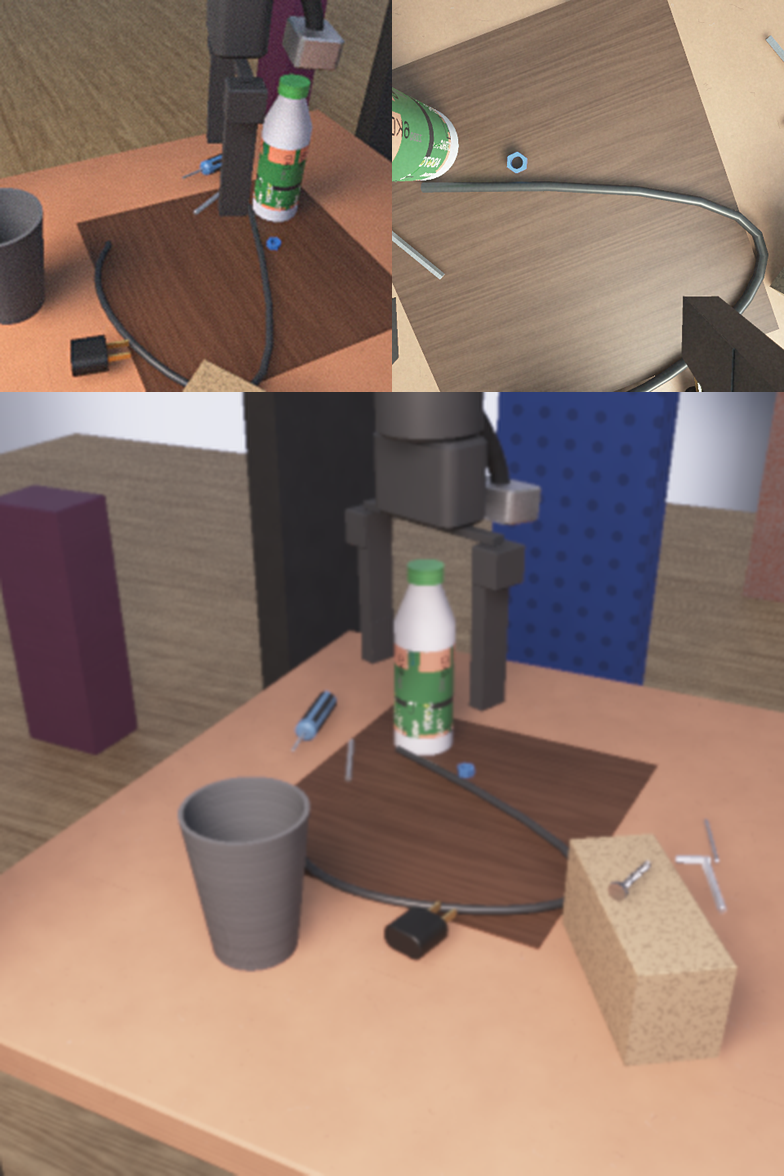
What's the z-distance of point column 568, row 299 from the camera?
Answer:
I'd say 22.8 centimetres.
how far apart the nut @ column 510, row 159 and point column 568, row 299
Answer:
About 11.0 centimetres apart.
How much distance separates the camera from the nut @ column 510, row 159?
Answer:
21.0 centimetres.
How far off is point column 758, row 72 from whoever took this picture?
Answer:
Approximately 23.0 centimetres.
Estimate depth: point column 468, row 274.
Answer:
Looks like 22.0 centimetres.
